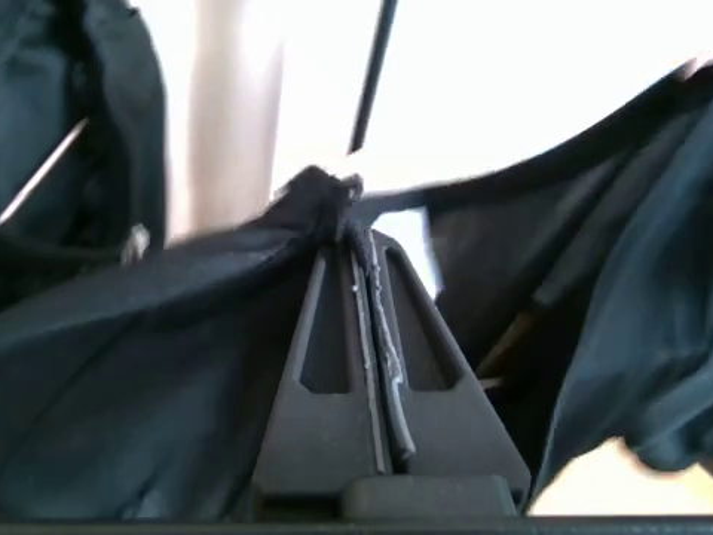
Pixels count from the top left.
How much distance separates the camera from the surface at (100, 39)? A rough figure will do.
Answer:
0.35 meters
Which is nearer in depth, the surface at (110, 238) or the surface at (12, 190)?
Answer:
the surface at (12, 190)
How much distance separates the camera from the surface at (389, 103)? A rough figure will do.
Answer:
0.84 meters
